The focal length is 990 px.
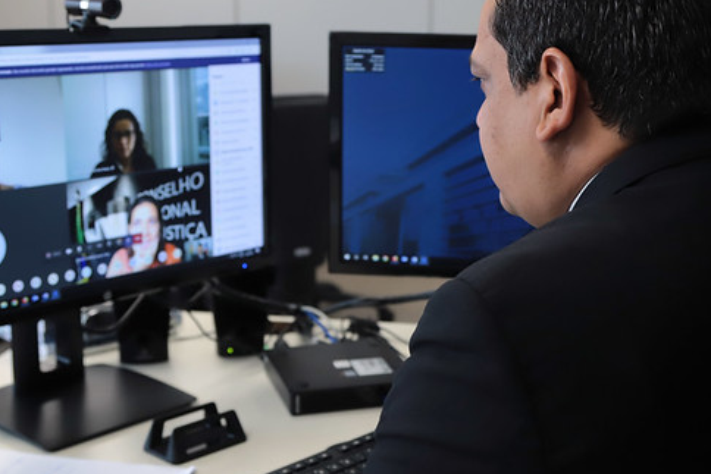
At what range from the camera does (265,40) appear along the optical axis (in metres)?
1.59

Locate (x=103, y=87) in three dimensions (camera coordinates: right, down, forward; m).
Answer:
(-0.36, -0.21, 1.44)

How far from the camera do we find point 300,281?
2.92 meters

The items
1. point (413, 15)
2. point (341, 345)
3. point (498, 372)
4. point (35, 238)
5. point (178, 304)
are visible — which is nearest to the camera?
point (498, 372)

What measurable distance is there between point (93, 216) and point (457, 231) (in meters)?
0.58

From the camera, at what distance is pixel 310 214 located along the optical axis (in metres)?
2.82

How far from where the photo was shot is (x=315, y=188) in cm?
274

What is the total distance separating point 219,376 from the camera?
166cm

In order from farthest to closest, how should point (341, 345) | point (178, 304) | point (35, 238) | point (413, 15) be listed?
point (413, 15)
point (178, 304)
point (341, 345)
point (35, 238)

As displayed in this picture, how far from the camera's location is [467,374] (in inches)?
28.1

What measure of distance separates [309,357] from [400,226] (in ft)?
0.87

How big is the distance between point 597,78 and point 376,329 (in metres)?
1.09

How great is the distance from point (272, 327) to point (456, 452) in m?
1.20

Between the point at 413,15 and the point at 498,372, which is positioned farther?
the point at 413,15

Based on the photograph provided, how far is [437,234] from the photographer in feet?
5.42

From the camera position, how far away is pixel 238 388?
1607 mm

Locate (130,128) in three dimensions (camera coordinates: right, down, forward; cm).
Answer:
(-33, -16, 148)

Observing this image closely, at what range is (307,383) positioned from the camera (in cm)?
152

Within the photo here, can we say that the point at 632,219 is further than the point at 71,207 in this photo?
No

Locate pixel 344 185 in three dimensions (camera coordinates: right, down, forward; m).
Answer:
(-0.02, -0.09, 1.65)

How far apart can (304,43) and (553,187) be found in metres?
4.19

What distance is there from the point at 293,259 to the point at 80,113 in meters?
1.46

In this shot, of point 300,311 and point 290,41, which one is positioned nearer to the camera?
point 300,311
